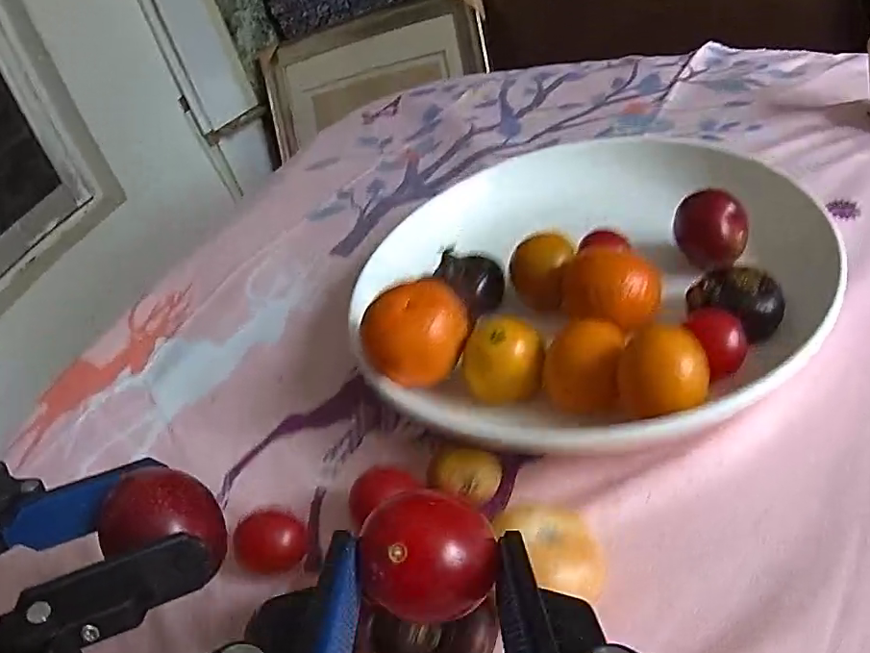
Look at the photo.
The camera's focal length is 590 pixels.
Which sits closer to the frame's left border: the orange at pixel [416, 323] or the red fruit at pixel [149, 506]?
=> the red fruit
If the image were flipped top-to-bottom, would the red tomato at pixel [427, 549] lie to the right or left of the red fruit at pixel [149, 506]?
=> right
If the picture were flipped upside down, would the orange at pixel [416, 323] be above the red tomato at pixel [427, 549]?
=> no
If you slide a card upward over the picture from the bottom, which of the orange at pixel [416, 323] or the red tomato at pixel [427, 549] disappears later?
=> the orange
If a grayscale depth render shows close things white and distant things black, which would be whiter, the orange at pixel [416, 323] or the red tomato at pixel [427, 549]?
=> the red tomato
